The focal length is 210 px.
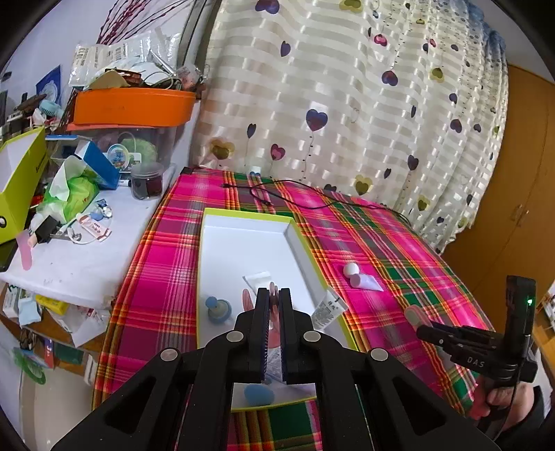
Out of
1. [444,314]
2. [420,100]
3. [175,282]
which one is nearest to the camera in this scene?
[175,282]

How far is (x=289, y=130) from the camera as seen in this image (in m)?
0.562

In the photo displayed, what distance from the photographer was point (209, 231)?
0.330m

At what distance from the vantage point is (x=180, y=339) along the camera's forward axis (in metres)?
0.181

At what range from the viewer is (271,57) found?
0.407 m

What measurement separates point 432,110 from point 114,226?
1058 millimetres

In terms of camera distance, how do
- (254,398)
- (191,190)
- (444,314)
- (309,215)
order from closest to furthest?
(254,398) < (444,314) < (191,190) < (309,215)

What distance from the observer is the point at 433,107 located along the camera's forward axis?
559mm

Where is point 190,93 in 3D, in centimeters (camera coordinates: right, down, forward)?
(-18.4, -31.4, 35.7)

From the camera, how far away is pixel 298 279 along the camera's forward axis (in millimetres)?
296

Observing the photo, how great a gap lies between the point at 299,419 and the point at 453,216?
1.174 metres

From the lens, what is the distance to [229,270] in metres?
0.276

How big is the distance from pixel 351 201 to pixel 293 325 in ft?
2.124

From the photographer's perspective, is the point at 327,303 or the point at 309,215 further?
the point at 309,215

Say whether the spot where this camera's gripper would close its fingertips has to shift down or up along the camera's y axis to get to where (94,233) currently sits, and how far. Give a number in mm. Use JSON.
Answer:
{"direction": "up", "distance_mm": 43}

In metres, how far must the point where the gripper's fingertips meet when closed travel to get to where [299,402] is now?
0.122

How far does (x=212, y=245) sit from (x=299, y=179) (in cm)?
43.4

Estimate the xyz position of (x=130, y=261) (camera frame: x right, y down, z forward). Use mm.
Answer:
(-196, 31, 240)

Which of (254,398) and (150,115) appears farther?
(150,115)

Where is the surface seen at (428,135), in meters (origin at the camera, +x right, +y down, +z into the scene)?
(0.617, -0.416, 0.628)

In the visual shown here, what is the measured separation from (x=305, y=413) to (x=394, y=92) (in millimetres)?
857

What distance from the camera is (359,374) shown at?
5.9 centimetres

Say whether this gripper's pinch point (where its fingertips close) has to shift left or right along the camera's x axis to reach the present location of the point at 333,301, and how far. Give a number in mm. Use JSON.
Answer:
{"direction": "right", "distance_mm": 54}

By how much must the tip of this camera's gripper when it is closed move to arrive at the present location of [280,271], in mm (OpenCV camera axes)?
(7, 11, 170)

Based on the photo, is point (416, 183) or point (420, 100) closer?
point (420, 100)

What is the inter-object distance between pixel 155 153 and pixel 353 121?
0.557m

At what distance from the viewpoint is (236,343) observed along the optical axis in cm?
7.1
